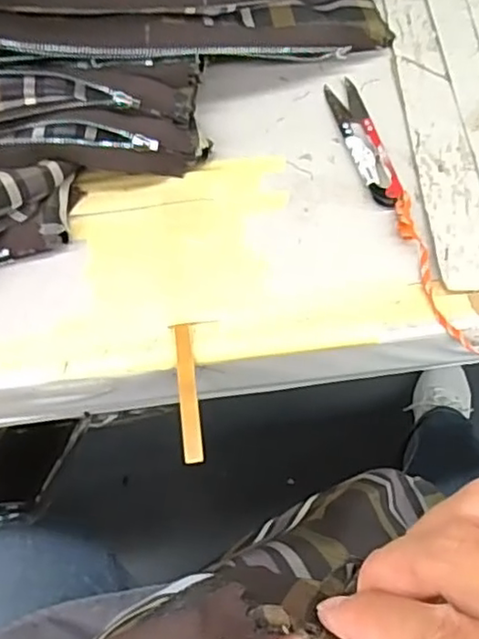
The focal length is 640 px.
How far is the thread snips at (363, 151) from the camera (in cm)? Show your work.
Opposite edges: (344, 80), (394, 202)
Real size: about 8.6 cm
Size in the image = sqrt((394 - 344)^2 + (202 - 80)^2) = 132 px
Distance from the camera = focal length * real size / size in the image = 640 * 8.6 / 132 = 41.7 cm
